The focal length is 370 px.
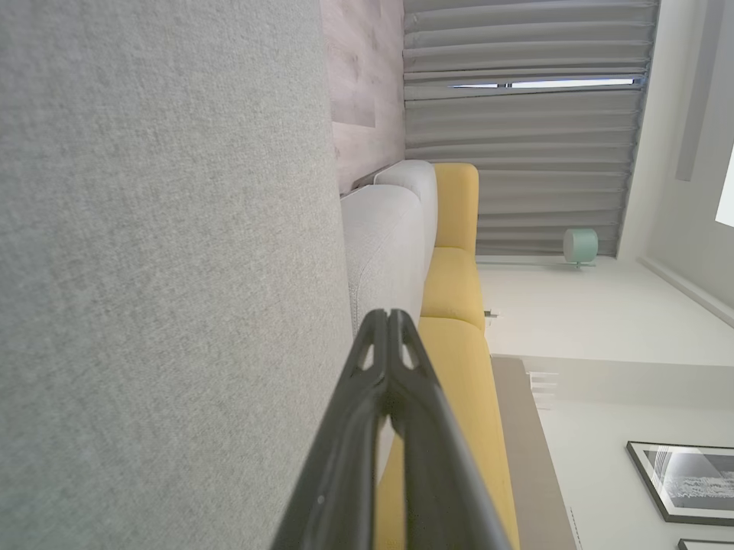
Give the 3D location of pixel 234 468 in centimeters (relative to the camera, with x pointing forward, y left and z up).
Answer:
(18.4, 6.6, -9.7)

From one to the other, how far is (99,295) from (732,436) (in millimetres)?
2531

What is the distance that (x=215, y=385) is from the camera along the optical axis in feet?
0.560

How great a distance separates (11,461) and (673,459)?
7.136ft

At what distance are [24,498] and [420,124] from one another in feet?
12.197

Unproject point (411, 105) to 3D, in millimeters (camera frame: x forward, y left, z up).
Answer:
(3432, -408, 1537)

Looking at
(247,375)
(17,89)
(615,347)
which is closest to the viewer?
(17,89)

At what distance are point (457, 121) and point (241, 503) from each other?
3.657 metres

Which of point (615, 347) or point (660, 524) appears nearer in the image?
point (660, 524)

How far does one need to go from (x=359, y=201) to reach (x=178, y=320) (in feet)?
3.407

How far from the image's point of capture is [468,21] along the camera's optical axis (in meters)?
3.129

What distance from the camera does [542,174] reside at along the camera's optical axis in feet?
11.120

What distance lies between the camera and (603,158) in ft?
10.622

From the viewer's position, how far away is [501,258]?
361.9 cm

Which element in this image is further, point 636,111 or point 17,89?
point 636,111

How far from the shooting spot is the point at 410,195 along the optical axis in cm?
148.3

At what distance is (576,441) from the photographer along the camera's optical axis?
1.690 m

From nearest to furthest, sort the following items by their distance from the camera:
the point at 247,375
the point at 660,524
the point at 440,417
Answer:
the point at 440,417 → the point at 247,375 → the point at 660,524

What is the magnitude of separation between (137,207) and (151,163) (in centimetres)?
1.8

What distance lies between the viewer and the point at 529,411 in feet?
5.100

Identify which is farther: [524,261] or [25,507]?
[524,261]

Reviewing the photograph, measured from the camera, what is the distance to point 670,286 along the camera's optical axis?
2.773 m

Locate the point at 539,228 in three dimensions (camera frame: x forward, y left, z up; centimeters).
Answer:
(355.0, -166.4, 44.8)
